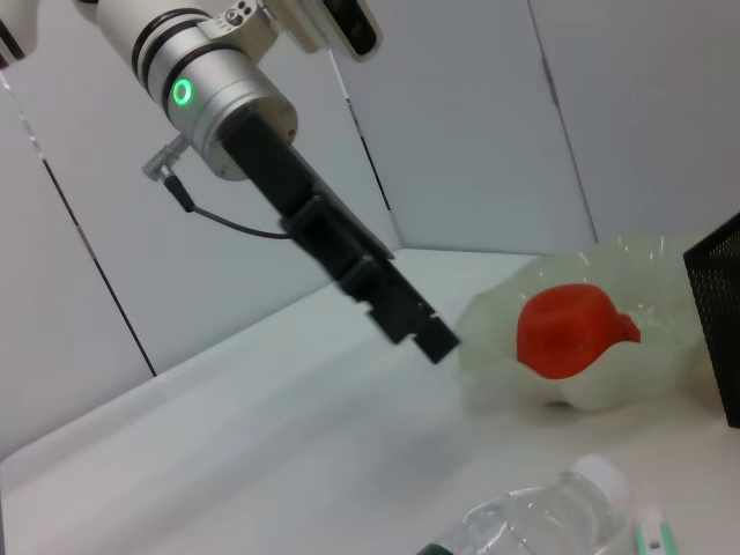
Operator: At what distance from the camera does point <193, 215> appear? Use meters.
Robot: ~0.911 m
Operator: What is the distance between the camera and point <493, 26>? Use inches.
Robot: ~27.4 in
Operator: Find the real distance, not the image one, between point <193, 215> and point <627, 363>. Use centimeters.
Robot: ~63.8 cm
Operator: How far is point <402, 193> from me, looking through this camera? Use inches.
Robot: ~38.6 in
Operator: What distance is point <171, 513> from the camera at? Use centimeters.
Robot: ~54.6 cm
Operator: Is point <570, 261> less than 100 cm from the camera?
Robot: yep
